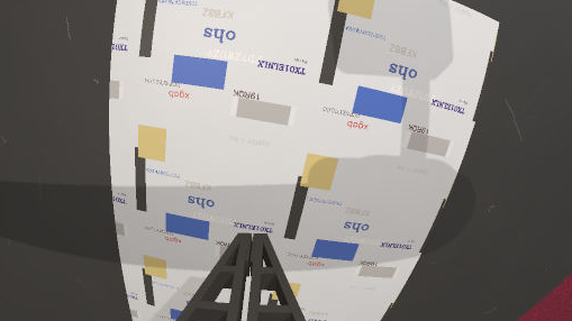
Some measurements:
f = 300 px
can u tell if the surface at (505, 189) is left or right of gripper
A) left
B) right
B) right

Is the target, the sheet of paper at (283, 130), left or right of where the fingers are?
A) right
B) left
A) right

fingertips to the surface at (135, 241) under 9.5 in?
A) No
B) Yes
B) Yes

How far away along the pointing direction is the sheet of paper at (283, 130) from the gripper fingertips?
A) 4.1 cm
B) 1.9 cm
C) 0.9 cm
A) 4.1 cm

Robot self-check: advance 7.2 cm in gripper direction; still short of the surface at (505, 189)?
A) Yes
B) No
B) No

